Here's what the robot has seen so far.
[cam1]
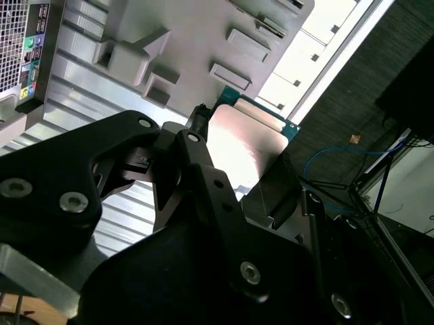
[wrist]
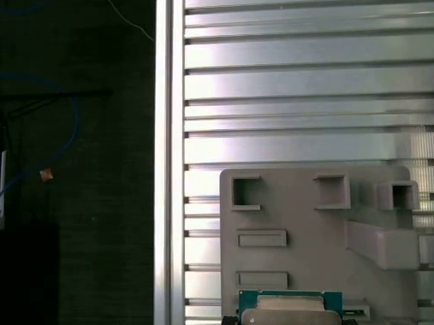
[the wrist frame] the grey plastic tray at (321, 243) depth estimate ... 0.38 m
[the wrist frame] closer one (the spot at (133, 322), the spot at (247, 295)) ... the spot at (247, 295)
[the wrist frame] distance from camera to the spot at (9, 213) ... 1.43 m
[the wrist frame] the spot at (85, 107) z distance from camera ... 1.45 m
